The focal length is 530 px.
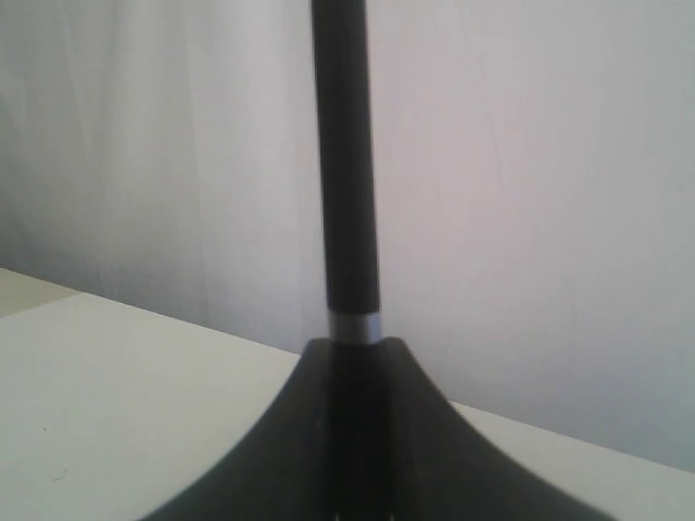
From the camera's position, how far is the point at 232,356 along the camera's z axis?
66.5 centimetres

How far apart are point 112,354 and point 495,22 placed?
1.918 feet

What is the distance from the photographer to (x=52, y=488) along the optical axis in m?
0.429

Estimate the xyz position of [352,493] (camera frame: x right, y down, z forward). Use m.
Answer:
(0.001, 0.047, 0.099)

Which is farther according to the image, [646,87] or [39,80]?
[39,80]

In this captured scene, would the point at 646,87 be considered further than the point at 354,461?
Yes

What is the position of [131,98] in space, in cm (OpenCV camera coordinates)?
(-33.6, -21.9, 84.4)

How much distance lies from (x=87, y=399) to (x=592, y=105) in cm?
58.9

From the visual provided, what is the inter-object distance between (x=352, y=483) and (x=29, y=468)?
0.466m

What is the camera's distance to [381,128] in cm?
64.9

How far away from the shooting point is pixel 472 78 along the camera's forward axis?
57.9 cm

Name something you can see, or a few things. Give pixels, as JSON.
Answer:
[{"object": "brush", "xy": [345, 163]}]

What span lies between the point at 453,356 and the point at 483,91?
316 mm

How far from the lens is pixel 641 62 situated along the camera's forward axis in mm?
496

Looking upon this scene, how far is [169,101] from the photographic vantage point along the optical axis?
808 millimetres

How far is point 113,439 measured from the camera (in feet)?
1.620

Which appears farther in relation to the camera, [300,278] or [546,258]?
[300,278]

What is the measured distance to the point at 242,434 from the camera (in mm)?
502
